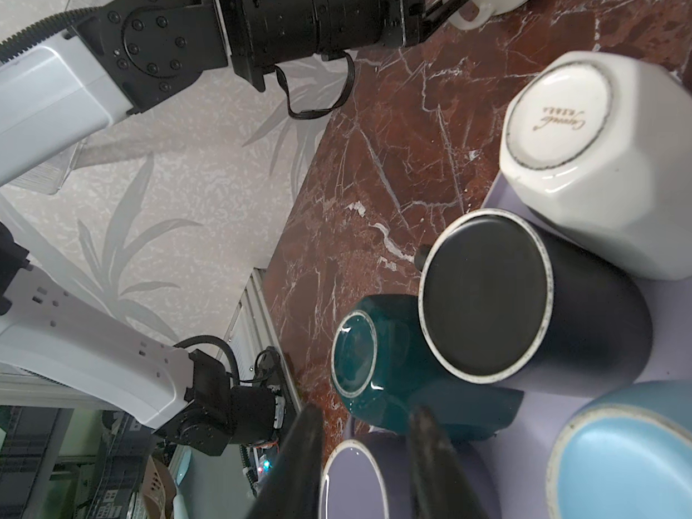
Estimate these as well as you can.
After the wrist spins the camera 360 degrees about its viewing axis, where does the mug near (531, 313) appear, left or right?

right

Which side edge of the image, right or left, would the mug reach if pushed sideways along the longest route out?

left

